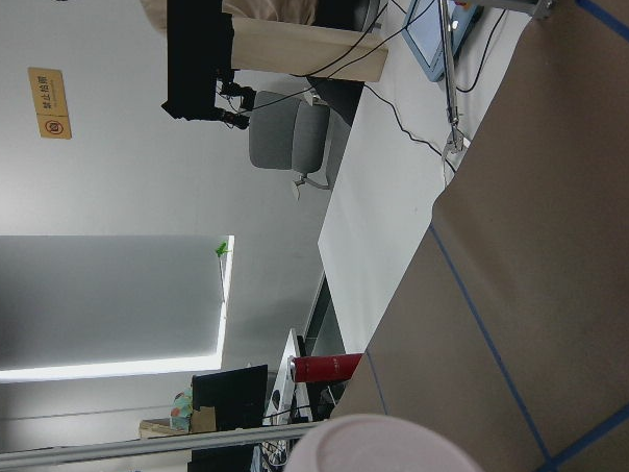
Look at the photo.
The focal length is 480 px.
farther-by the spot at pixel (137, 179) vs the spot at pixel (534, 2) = 8ft
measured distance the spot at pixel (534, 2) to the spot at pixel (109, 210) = 10ft
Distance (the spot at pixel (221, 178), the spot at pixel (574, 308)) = 9ft
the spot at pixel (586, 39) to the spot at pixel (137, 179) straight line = 9ft
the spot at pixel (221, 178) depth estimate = 10ft
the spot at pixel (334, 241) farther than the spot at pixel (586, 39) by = 4ft
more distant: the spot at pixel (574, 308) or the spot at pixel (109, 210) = the spot at pixel (109, 210)
